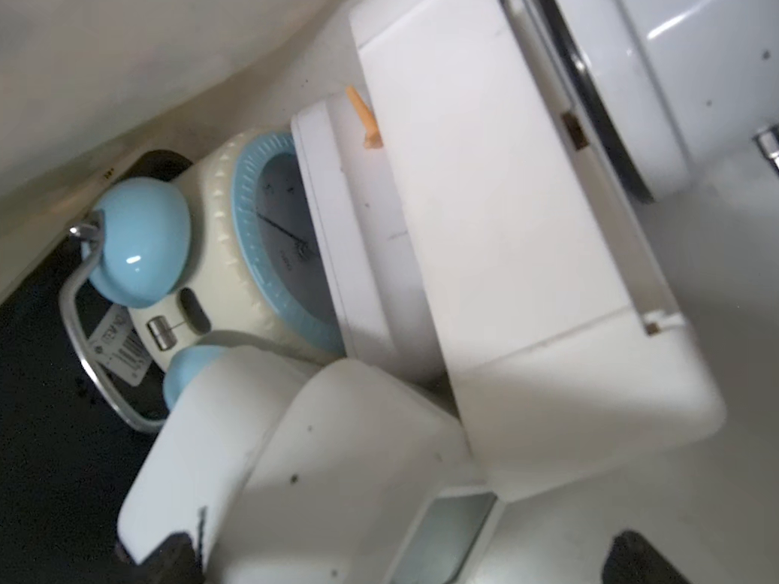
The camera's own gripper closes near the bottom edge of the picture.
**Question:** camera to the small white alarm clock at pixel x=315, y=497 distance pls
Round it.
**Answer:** 4 inches.

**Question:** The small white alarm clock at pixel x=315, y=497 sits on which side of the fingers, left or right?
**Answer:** Left.

